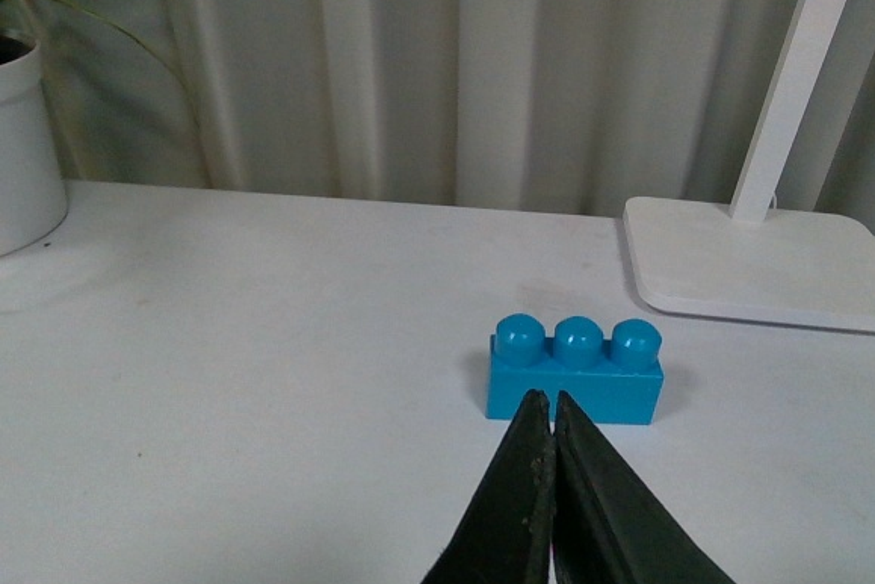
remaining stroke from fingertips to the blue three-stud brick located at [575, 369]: 19 centimetres
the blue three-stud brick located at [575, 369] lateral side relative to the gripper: Right
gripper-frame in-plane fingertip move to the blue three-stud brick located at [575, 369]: Right 4 centimetres and down 14 centimetres
